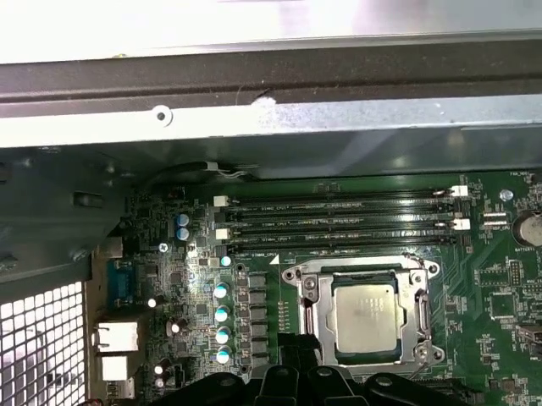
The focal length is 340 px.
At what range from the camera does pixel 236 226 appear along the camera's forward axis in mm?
216

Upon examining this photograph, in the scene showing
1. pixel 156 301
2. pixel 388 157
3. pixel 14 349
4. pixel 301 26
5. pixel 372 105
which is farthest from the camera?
pixel 301 26

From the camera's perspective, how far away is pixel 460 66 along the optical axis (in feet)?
0.238

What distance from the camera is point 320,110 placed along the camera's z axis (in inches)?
2.92

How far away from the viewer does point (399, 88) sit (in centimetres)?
7.4

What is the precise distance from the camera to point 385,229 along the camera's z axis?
0.219m

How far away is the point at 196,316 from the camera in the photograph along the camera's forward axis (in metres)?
0.219

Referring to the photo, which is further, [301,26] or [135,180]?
[301,26]

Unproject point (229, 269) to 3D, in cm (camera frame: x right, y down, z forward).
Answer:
(-2.8, 4.1, 22.0)

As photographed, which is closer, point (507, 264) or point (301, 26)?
point (507, 264)

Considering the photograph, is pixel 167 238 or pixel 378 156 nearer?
pixel 378 156

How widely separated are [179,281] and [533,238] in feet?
0.758

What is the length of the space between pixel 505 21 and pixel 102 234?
1.023 ft

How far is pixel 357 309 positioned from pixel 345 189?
0.077 m

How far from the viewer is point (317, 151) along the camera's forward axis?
0.517 feet

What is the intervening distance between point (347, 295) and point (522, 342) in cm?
12.1

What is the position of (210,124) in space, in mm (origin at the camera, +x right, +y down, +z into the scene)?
(-13, -18, 74)

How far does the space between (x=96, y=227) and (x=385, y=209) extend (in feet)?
0.555

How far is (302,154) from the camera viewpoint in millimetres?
161

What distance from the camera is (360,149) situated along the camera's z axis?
152mm

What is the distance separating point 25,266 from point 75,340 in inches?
2.86

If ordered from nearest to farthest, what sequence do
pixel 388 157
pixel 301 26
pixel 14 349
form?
1. pixel 14 349
2. pixel 388 157
3. pixel 301 26

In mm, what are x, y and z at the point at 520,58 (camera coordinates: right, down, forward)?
(55, -33, 73)
